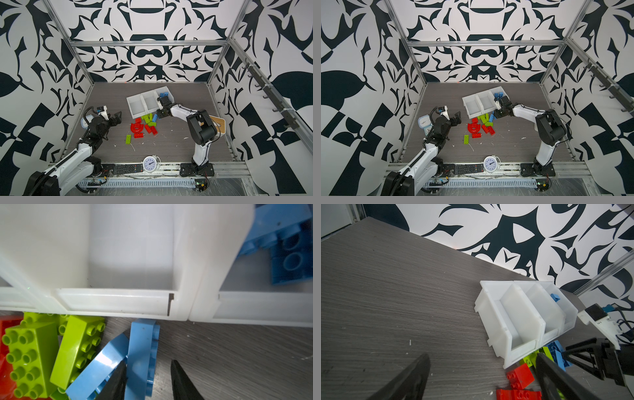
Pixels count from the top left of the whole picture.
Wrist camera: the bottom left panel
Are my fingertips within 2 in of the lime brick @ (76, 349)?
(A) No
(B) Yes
A
